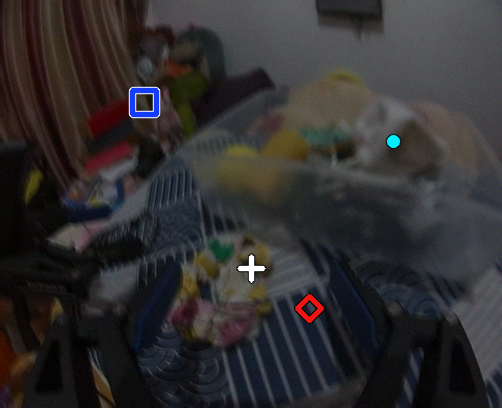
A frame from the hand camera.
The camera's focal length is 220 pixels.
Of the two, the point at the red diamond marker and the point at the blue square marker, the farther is the point at the blue square marker.
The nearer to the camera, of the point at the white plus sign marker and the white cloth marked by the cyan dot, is the white cloth marked by the cyan dot.
